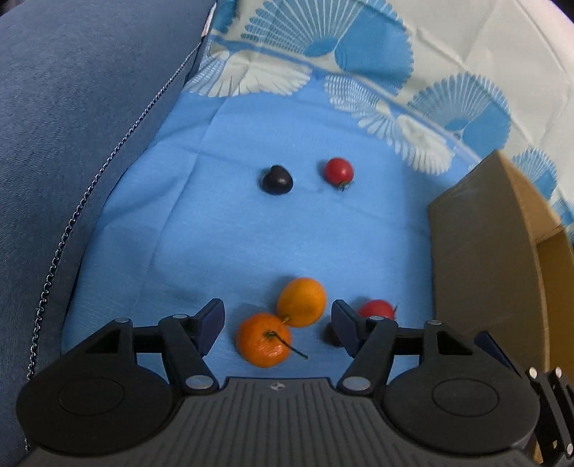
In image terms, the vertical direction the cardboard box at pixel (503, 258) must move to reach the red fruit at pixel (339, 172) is up.
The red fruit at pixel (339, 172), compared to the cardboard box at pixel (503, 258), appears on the left side in the image.
